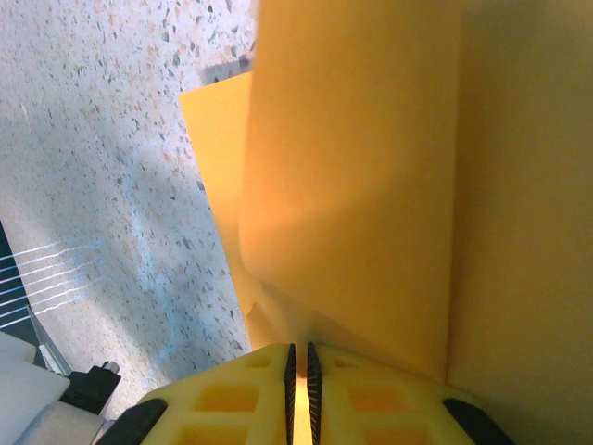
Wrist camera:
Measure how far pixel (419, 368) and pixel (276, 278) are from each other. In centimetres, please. 3.9
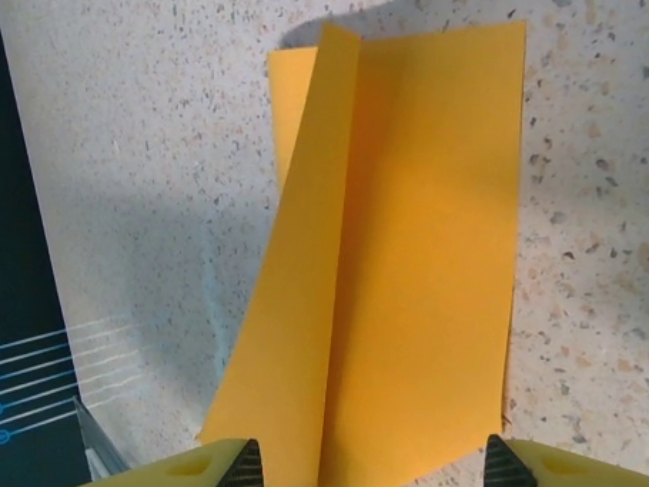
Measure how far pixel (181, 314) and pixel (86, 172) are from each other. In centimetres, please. 18.0
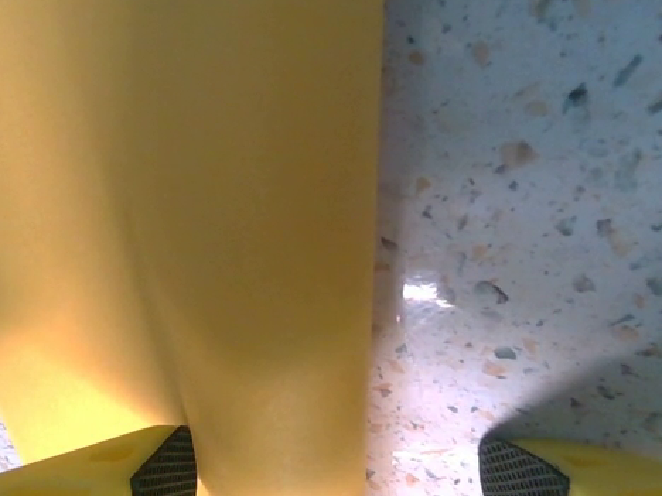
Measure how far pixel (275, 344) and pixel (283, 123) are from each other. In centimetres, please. 3.4
